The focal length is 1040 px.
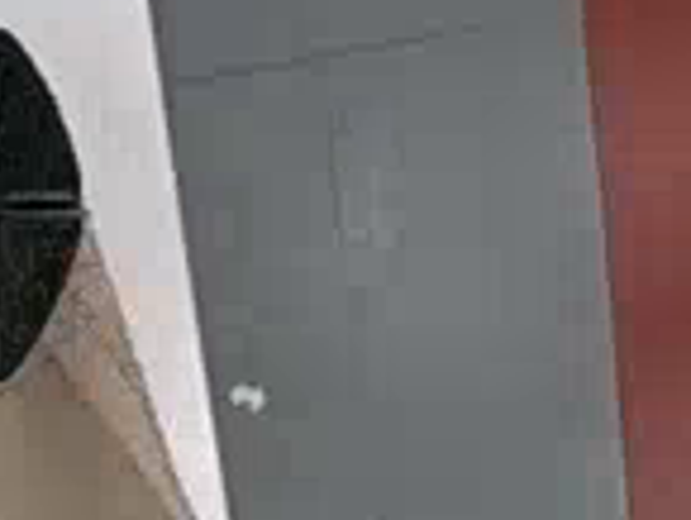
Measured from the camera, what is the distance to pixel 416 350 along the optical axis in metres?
1.849

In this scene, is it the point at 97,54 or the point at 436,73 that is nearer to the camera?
the point at 97,54

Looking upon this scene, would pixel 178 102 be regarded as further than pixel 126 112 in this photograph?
Yes

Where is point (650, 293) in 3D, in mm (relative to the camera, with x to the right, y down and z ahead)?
(733, 79, 2436)

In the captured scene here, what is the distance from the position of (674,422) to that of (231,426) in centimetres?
141.4

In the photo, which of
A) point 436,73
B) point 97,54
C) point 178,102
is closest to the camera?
point 97,54

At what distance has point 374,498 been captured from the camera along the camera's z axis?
1809mm

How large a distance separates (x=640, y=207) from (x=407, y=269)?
0.812 meters

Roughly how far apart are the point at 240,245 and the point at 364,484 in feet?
1.645

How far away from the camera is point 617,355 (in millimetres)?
2339

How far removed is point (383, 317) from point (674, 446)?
3.809ft

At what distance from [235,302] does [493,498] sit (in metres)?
0.778

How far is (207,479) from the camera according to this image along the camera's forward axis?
553mm

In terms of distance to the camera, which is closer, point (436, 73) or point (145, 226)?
point (145, 226)

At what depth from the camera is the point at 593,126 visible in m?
2.200

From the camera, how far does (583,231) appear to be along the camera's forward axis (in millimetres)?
2202

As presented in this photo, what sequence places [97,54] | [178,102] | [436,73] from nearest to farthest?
[97,54], [178,102], [436,73]

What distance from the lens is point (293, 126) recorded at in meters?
1.604

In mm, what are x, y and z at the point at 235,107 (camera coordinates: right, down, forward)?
(-159, -226, 1529)

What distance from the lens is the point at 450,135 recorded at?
1870mm

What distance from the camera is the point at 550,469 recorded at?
2.185 meters

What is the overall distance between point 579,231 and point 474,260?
1.192 ft

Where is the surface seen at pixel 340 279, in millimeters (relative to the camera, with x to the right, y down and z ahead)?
(-5, 29, 1703)
